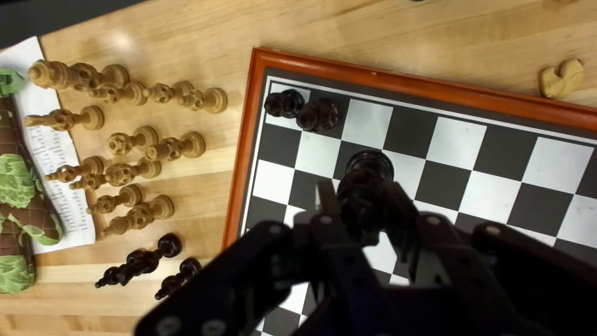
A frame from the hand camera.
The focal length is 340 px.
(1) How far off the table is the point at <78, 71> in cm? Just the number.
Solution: 6.2
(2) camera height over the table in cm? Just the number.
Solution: 35.0
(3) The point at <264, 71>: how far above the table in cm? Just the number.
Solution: 2.0
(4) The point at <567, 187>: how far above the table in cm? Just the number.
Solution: 1.9
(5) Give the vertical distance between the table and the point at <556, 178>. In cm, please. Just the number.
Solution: 1.9
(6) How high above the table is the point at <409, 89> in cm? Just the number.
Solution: 1.7
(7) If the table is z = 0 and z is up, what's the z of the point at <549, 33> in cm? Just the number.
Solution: 0.0
